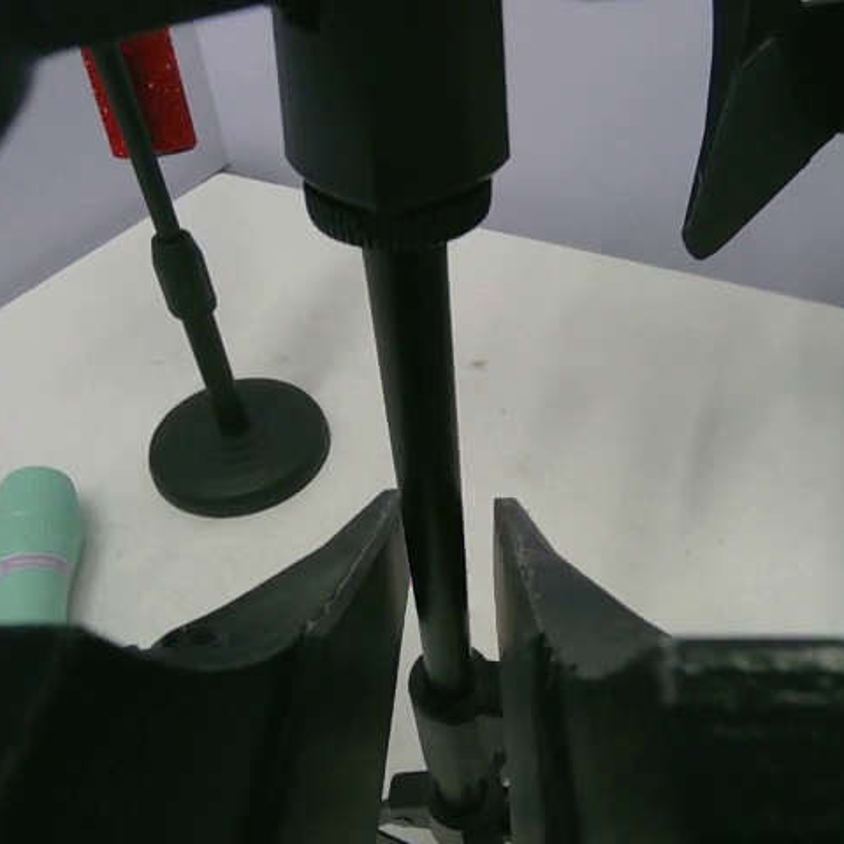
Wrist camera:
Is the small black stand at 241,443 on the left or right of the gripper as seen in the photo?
Left.
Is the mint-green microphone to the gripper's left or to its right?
Left, judging by the image.
